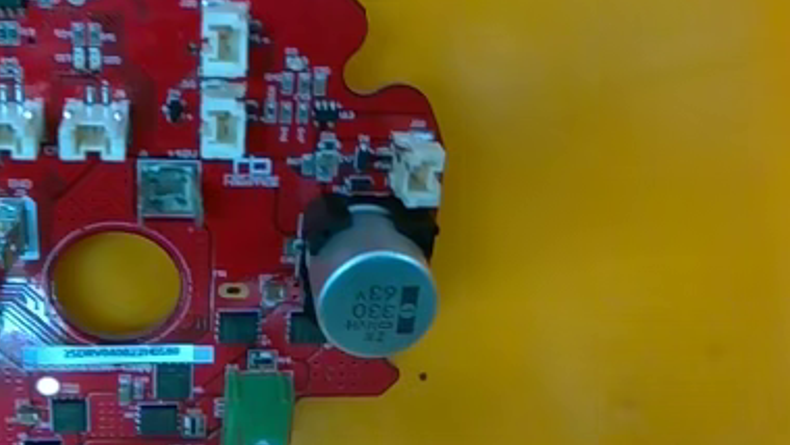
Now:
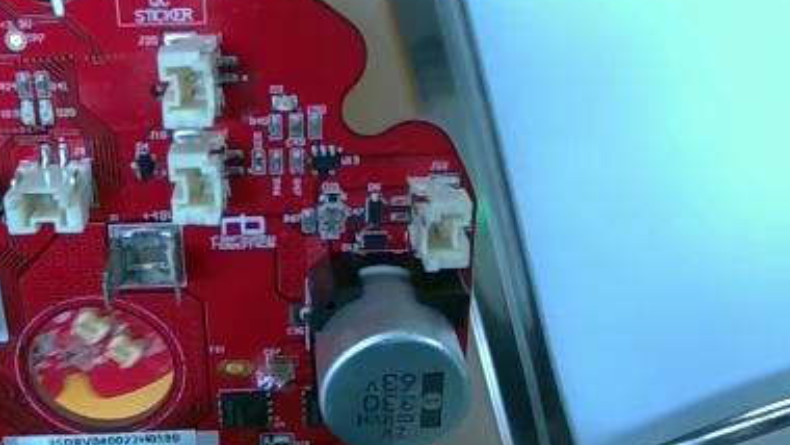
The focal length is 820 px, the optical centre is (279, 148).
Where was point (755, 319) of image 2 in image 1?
out of view
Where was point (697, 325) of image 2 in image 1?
out of view
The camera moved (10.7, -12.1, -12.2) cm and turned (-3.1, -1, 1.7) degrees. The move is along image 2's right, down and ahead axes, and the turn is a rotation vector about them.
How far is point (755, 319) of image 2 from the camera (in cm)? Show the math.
Same point in image 1: out of view, so can't triangulate
Depth ~ 25.1 cm
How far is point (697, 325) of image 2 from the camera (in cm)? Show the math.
Same point in image 1: out of view, so can't triangulate
Depth ~ 25.0 cm
